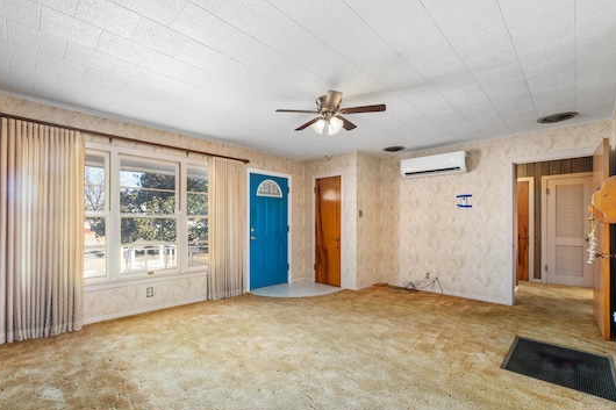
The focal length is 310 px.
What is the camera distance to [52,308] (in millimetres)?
3052

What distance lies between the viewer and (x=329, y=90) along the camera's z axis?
3.00 m

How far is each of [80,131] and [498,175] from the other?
570 cm

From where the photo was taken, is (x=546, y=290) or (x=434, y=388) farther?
(x=546, y=290)

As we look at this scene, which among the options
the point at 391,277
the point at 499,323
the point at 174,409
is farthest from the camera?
the point at 391,277

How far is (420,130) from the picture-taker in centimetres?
442

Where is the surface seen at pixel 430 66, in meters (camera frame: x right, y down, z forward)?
(0.99, -1.13, 2.67)

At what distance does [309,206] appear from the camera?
636cm

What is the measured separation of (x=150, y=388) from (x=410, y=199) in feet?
16.4

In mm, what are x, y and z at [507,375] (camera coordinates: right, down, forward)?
(1585, 1376, 2521)

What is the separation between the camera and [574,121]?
4167 millimetres

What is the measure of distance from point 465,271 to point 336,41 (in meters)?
4.37

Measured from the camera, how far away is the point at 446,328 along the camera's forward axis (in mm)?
3607

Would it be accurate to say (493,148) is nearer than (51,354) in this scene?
No

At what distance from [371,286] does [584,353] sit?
314 centimetres

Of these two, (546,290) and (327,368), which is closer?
(327,368)

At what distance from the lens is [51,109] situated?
3241mm

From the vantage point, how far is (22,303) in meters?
2.88

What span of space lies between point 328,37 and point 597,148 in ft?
11.8

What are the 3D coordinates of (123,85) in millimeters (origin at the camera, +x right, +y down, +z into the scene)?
(-1744, -1122, 2824)

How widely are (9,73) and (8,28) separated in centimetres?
83

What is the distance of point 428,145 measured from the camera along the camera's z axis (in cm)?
530

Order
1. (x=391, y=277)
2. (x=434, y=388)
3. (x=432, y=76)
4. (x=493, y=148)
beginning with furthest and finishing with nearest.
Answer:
(x=391, y=277) → (x=493, y=148) → (x=432, y=76) → (x=434, y=388)
